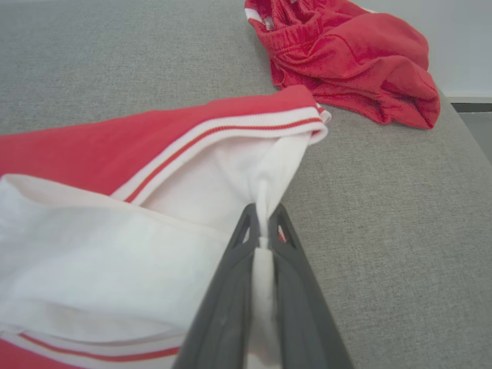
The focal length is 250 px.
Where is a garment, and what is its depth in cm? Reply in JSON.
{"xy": [348, 52], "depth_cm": 18.7}
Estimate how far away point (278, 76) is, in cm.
21.2
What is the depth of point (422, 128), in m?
0.219
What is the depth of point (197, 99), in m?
0.196
